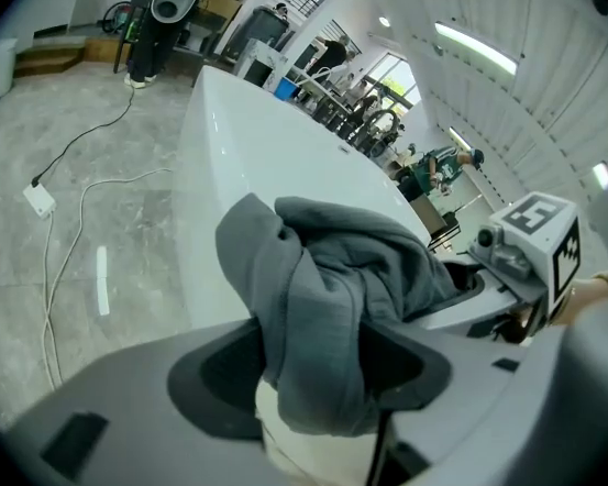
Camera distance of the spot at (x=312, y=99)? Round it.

99 in

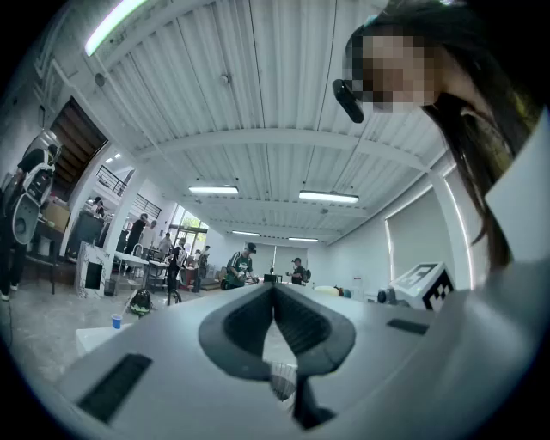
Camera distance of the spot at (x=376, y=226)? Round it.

116 in

